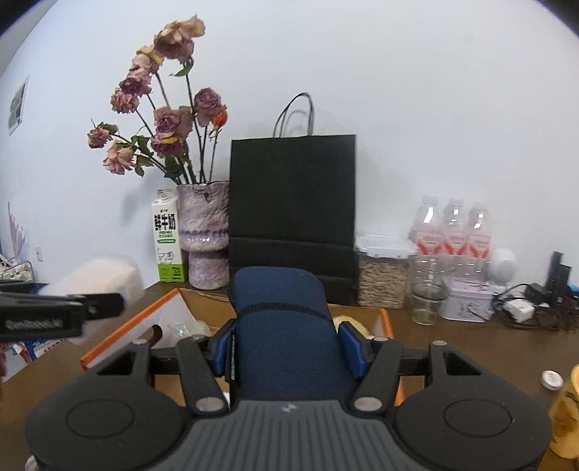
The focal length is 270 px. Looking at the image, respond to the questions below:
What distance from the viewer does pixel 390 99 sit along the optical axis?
0.480 m

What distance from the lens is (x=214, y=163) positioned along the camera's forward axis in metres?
0.631

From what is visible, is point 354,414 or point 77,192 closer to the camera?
point 354,414

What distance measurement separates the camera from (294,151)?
47.1 centimetres

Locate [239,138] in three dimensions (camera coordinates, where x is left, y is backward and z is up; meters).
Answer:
(0.122, -0.592, 0.295)

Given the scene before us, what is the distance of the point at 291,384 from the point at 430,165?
0.570m

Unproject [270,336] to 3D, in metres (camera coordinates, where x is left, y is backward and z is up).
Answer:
(0.009, -0.110, -0.032)

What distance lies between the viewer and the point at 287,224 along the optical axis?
511 mm

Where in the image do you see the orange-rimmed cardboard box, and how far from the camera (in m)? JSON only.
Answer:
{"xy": [144, 318], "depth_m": 0.337}

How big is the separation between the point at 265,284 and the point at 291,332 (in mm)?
37

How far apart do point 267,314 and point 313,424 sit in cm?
7.6

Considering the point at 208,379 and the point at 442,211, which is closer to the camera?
the point at 208,379

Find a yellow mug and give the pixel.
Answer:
(568, 412)

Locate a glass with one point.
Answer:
[429, 296]

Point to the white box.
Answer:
(105,279)

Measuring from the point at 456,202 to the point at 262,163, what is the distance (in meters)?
0.412

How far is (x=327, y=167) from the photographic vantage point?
45.7 centimetres

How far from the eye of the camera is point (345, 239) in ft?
1.581

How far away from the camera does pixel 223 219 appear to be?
56.8 centimetres

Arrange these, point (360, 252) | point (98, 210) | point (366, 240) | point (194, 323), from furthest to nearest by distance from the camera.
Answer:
point (98, 210) > point (366, 240) > point (360, 252) > point (194, 323)

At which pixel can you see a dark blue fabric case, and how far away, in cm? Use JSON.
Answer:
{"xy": [285, 326], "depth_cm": 11.7}

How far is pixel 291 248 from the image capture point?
0.520 meters
